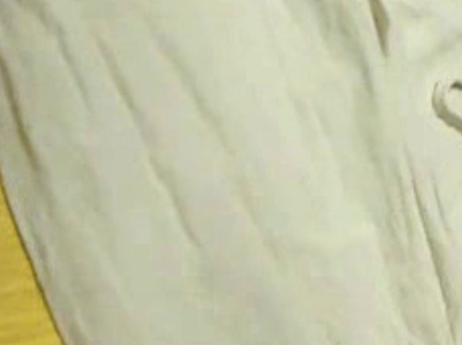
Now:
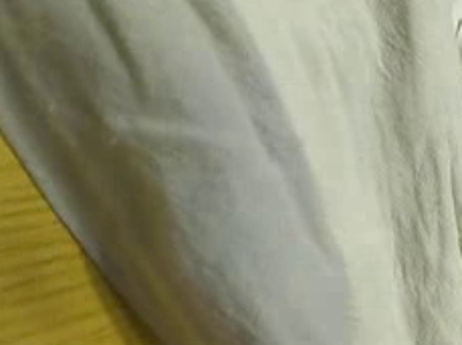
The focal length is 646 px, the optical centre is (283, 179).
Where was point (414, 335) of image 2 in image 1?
[402, 292]
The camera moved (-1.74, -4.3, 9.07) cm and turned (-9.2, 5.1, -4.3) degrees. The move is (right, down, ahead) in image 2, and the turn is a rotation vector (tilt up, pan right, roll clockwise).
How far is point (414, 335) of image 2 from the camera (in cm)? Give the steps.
Same point in image 1: (402, 292)
Lens distortion: too large to triangulate
Depth by eye ≈ 19.9 cm
